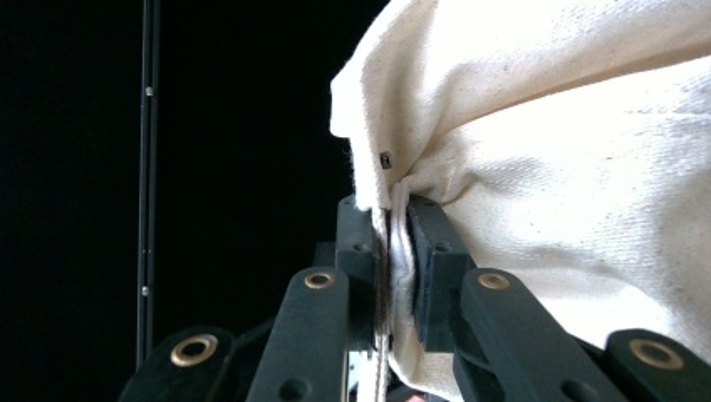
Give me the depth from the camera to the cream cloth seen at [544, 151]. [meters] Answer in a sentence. The camera sees the cream cloth seen at [544, 151] at a depth of 0.120 metres.
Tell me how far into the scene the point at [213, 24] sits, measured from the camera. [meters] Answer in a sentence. Seen from the camera, the point at [213, 24] lies at a depth of 1.040 metres.
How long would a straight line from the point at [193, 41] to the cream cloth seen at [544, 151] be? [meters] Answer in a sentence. The distance from the point at [193, 41] to the cream cloth seen at [544, 151] is 1.122 metres.
